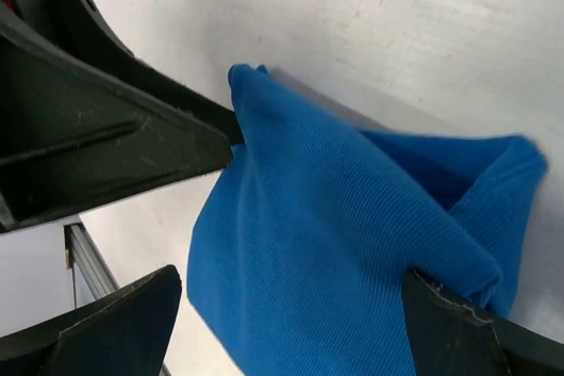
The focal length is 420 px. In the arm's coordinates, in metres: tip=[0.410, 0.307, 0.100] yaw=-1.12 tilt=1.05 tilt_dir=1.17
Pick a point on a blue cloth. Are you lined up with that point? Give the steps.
Blue cloth: at (322, 209)
Where the gripper would land if it went straight down: (350, 263)
Gap right in the image ≈ -0.015 m
Gap up in the image ≈ 0.020 m
Image right, in the arm's axes = (cos(yaw), sin(yaw)) = (cos(-1.12), sin(-1.12)) = (0.436, -0.900)
Image up, in the arm's axes = (-sin(yaw), cos(yaw)) = (0.900, 0.436)
Move = gap right × image right + gap up × image up = -0.015 × (0.436, -0.900) + 0.020 × (0.900, 0.436) = (0.011, 0.022) m
New position = tip + move = (0.410, 0.307) + (0.011, 0.022) = (0.421, 0.329) m
Distance to move = √(0.011² + 0.022²) = 0.025 m
Lined up (within 0.02 m)? 0.025 ≥ 0.02, so no
